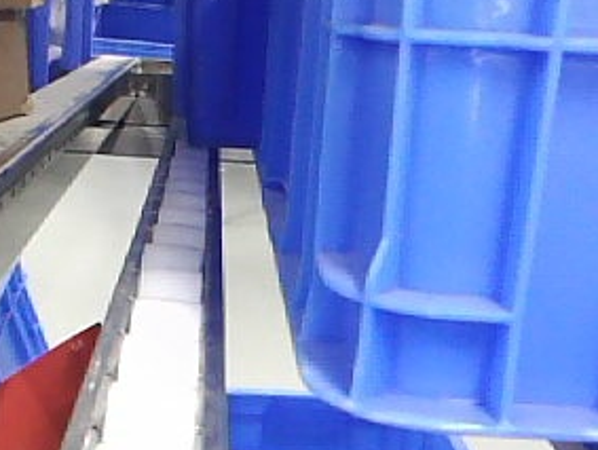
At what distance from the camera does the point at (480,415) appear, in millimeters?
240 millimeters
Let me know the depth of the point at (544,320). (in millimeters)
236 millimeters
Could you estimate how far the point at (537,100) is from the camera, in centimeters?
21.1 centimeters
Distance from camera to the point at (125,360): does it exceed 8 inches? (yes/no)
yes
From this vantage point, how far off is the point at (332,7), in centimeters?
23.2 centimeters
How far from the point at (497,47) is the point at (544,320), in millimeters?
64 millimeters
